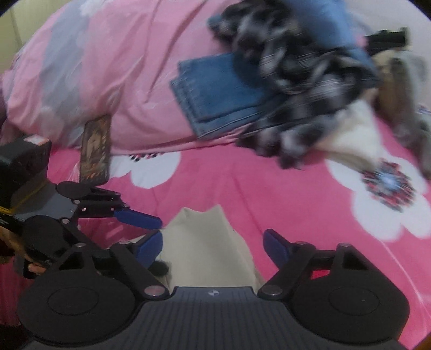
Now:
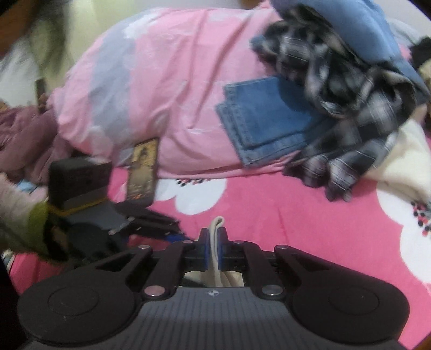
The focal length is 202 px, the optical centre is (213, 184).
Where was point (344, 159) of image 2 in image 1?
[296, 131]
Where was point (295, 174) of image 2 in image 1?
[248, 145]
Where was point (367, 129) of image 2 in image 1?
[317, 105]
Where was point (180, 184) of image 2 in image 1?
[133, 159]
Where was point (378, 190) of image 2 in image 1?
[327, 159]
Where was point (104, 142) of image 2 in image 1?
[55, 122]
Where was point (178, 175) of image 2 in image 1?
[132, 151]
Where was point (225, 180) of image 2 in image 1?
[179, 153]
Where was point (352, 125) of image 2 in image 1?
[304, 101]
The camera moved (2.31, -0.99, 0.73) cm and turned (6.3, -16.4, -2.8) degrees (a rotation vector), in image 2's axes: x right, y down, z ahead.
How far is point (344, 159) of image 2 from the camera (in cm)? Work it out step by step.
In image 1: (296, 131)
Lens distortion: too large to triangulate
Depth by eye ≈ 23.2 cm
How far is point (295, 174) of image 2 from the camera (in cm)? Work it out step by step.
In image 1: (248, 145)
Lens distortion: too large to triangulate
Depth by eye ≈ 30.8 cm
